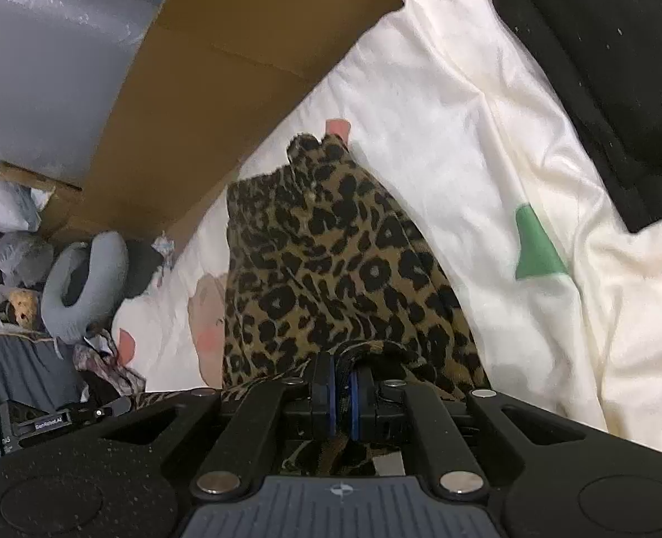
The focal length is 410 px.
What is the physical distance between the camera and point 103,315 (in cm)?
80.2

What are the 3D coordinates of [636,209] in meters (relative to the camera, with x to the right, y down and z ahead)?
(0.138, -0.028, 0.147)

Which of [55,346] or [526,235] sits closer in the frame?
[526,235]

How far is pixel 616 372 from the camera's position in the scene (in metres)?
0.141

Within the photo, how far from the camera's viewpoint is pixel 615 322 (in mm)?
147

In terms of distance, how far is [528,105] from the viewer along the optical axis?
211 mm

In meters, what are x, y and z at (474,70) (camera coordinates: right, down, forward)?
(0.099, -0.141, 0.253)

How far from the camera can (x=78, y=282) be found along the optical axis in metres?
0.877

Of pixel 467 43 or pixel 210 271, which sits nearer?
pixel 467 43

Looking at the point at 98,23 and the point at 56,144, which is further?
the point at 56,144

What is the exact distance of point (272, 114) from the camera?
1.746 ft

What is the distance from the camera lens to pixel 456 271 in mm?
231

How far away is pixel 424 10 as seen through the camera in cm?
29.3

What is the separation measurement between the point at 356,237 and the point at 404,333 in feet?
0.262

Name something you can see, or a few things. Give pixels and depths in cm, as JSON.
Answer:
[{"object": "grey neck pillow", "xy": [81, 282], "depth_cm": 87.1}, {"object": "black garment", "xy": [653, 26], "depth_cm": 11.8}, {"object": "white cartoon-print bedsheet", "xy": [459, 109], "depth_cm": 26.1}, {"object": "leopard-print garment", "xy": [325, 266], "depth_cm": 29.8}]

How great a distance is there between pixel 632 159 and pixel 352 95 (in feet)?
0.934

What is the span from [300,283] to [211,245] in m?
0.290

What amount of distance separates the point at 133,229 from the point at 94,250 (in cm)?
10.7
